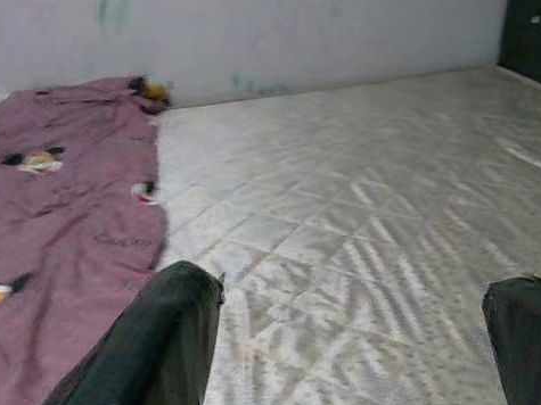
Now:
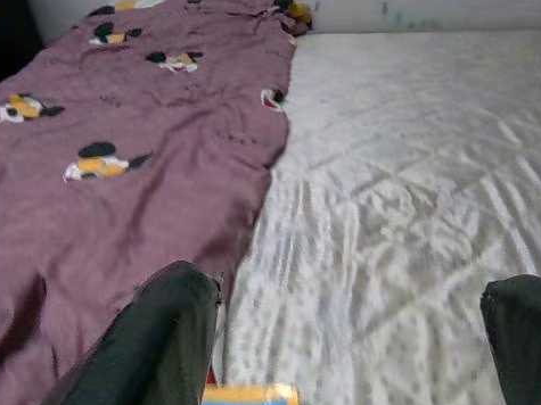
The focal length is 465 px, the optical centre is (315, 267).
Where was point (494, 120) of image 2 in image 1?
[347, 182]
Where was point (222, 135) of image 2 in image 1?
[102, 240]
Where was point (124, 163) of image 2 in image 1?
[3, 288]
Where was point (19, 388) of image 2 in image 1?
out of view
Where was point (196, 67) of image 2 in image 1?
[60, 165]
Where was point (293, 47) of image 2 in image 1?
[155, 128]
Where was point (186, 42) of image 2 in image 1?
[43, 138]
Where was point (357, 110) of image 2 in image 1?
[227, 190]
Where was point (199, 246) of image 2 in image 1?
hidden
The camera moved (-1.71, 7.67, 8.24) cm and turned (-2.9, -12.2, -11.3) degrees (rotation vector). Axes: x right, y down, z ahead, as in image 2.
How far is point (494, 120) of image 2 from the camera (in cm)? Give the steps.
In image 1: (347, 182)
Lens distortion: small
Corrected for the turn = (347, 182) rotated by (2.9, 12.2, 11.3) degrees = (469, 172)
Disparity in y = 172 - 120 = 52 px
Pixels from centre = 172 - 267 = -95 px
Depth = (focal length * move down - pixels from centre * move ahead) / disparity = (465 * 7.67 - (-95) * 8.24) / 52 = (3566.55 - (-782.8)) / 52 = 4349.35 / 52 = 83.6 cm
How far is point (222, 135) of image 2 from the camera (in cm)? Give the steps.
In image 1: (102, 240)
Lens distortion: small
Corrected for the turn = (102, 240) rotated by (2.9, 12.2, 11.3) degrees = (222, 190)
Disparity in y = 190 - 135 = 55 px
Pixels from centre = 190 - 267 = -77 px
Depth = (focal length * move down - pixels from centre * move ahead) / disparity = (465 * 7.67 - (-77) * 8.24) / 55 = (3566.55 - (-634.48)) / 55 = 4201.03 / 55 = 76.4 cm
